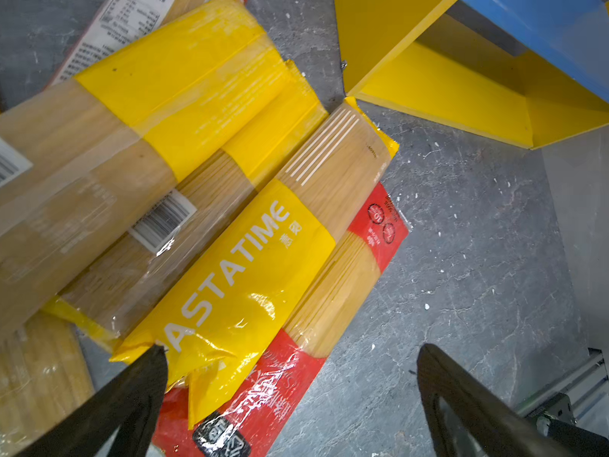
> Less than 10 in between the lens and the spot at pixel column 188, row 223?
yes
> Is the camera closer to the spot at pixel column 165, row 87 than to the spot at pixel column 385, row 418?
yes
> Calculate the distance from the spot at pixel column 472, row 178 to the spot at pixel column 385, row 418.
14.1 in
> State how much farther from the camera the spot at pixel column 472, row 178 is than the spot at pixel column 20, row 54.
10.4 in
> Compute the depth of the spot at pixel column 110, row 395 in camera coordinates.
2.7 in
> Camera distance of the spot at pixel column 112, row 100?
5.6 in
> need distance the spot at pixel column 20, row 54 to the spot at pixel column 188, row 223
6.3 in
